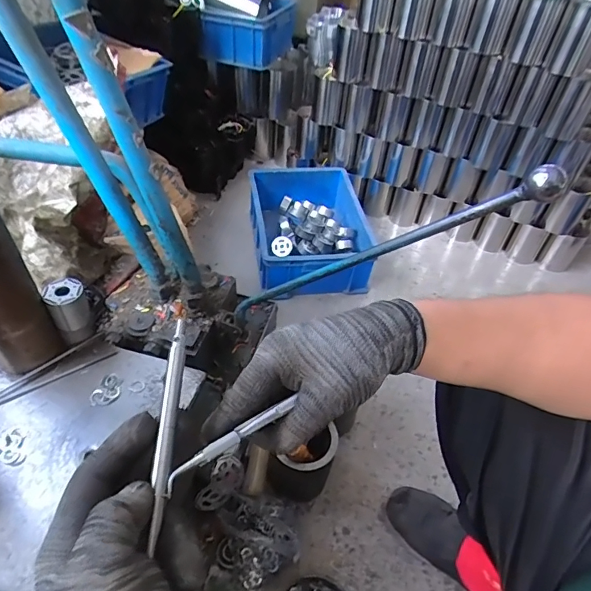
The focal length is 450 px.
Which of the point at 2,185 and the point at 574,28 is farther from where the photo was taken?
the point at 574,28

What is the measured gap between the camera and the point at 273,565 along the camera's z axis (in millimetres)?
696

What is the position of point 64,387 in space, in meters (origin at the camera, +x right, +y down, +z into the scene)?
(-0.235, 0.094, 0.456)

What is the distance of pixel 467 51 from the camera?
1.053 meters

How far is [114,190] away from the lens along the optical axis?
1.719 ft

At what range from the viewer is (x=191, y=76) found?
1.379m

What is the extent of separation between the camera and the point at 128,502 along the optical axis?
0.247m

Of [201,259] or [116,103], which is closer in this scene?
[116,103]

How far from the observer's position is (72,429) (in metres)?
0.425

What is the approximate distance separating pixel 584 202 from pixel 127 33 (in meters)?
1.296

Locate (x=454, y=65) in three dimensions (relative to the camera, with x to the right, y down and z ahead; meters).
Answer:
(0.384, -0.554, 1.081)

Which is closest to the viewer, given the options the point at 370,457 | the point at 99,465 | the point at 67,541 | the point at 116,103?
the point at 67,541

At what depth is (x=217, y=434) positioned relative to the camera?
309mm

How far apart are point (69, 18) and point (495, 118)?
1.001 m

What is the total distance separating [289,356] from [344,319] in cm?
5.0

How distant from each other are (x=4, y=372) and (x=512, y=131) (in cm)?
116.2

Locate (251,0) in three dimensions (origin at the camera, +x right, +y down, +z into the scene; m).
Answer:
(-0.128, -0.863, 1.314)

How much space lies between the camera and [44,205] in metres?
0.628

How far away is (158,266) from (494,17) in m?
0.931

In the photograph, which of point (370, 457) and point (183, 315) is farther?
point (370, 457)

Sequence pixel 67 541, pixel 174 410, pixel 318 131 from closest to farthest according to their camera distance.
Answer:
1. pixel 67 541
2. pixel 174 410
3. pixel 318 131

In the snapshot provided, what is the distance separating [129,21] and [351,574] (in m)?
1.362

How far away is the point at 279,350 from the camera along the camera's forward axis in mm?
320
